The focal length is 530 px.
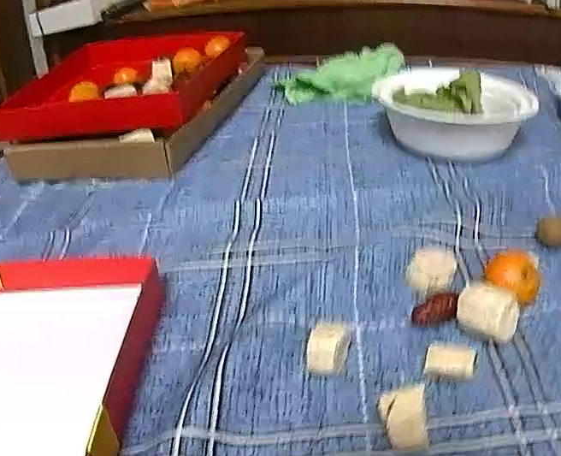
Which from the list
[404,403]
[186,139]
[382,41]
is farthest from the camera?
[382,41]

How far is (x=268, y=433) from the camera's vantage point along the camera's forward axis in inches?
8.91

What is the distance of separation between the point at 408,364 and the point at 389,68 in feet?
1.561

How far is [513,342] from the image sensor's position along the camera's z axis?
0.832 ft

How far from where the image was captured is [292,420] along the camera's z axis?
9.10 inches

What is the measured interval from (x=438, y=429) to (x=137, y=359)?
159 millimetres

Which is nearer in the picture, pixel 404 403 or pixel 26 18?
pixel 404 403

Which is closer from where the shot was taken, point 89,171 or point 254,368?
point 254,368

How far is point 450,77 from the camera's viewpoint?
1.644ft

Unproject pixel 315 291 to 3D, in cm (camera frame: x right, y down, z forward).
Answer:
(2.0, 3.6, 29.7)

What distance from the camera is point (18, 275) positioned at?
327mm

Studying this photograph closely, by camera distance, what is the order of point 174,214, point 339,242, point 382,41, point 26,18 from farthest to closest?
point 26,18 → point 382,41 → point 174,214 → point 339,242

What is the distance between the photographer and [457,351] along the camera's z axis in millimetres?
231

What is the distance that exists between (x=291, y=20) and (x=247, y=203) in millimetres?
594

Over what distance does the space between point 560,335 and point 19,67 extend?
152.2 centimetres

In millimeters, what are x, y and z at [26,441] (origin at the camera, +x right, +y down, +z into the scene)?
(-133, 100, 229)

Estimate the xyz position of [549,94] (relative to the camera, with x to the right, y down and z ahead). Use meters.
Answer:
(0.323, -0.178, 0.580)

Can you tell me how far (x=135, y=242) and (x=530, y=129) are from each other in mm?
398

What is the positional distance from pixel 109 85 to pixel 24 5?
3.438ft

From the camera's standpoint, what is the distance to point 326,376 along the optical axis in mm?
251

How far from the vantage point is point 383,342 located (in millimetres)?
266

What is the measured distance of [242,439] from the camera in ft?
0.730

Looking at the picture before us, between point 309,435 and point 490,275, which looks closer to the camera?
point 309,435
